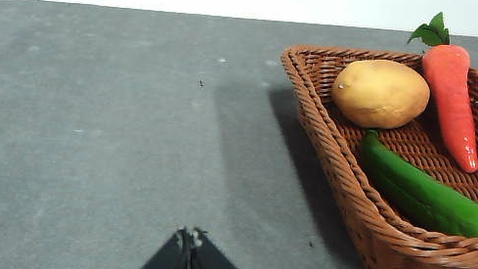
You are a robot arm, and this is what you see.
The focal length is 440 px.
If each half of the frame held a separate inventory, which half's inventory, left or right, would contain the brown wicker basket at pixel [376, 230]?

right

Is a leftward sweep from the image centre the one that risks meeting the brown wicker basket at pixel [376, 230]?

no

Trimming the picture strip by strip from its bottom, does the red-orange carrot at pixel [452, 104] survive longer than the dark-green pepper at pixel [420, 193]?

yes

